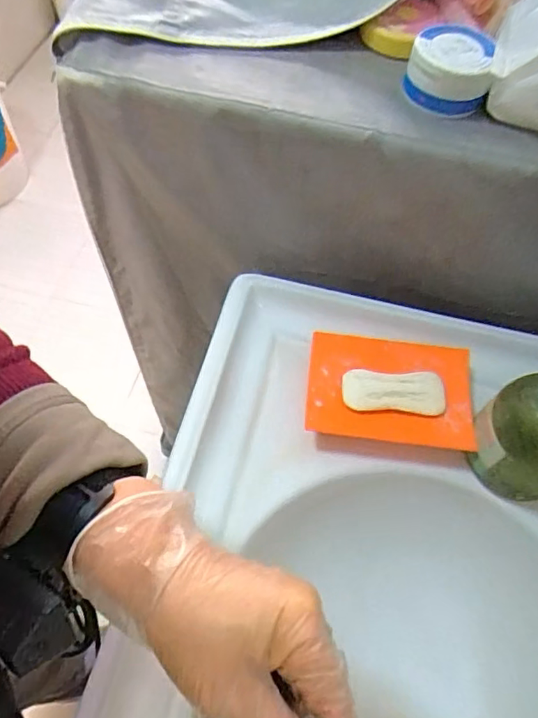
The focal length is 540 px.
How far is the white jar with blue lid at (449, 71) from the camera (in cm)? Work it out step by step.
Opposite edges: (449, 24), (449, 117)
Actual span ≈ 7.6 cm
Apparent span = 117 - 24 = 93 px
Depth = focal length · actual span / apparent span = 540 · 7.6 / 93 = 44.1 cm
